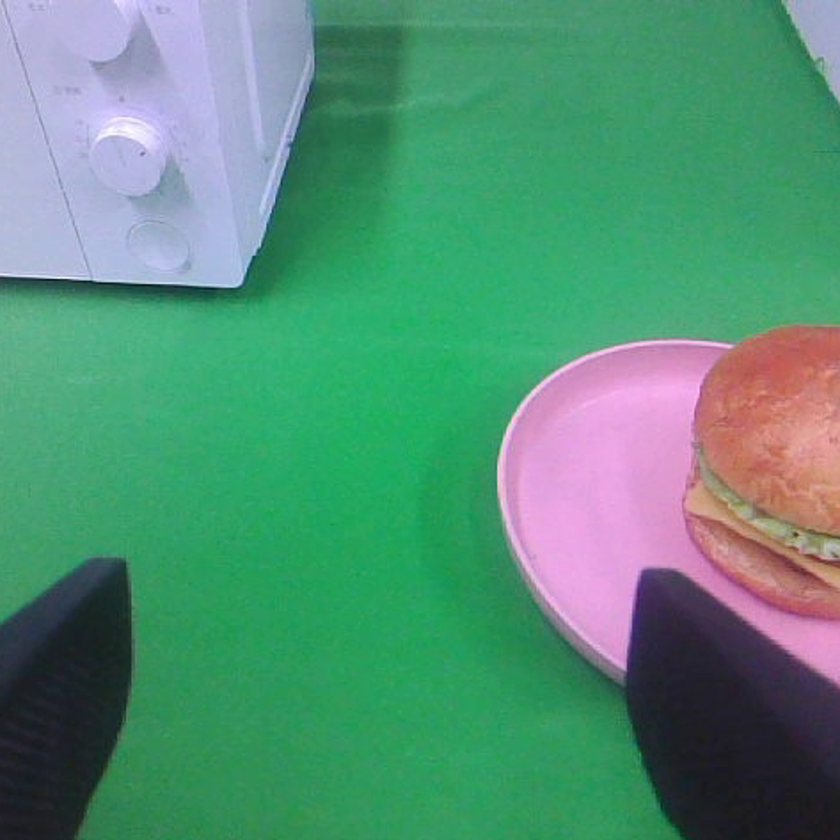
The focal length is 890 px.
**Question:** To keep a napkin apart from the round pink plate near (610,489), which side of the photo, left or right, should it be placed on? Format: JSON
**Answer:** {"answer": "left"}

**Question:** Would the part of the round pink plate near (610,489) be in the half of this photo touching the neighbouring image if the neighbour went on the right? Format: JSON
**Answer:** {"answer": "yes"}

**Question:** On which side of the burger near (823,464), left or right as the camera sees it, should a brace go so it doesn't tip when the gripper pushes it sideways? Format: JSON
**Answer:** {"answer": "right"}

